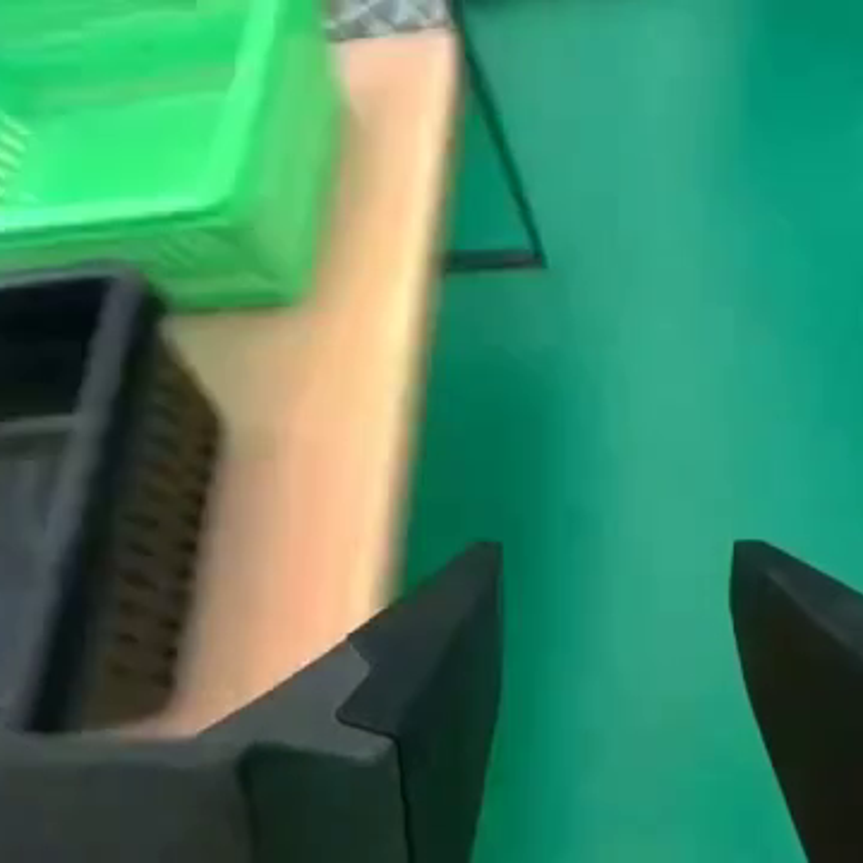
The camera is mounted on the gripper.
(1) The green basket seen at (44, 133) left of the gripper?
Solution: Yes
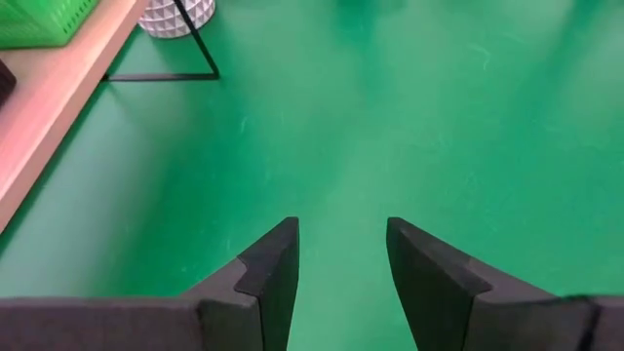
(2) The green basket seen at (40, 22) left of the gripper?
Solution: Yes
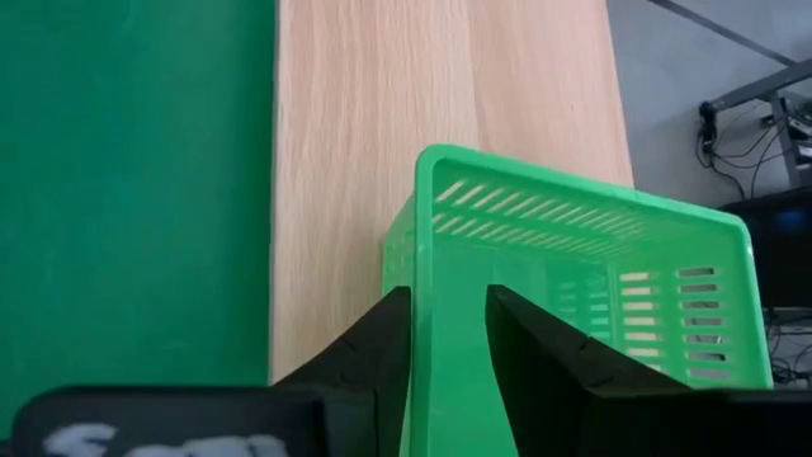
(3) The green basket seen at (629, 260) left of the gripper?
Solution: No
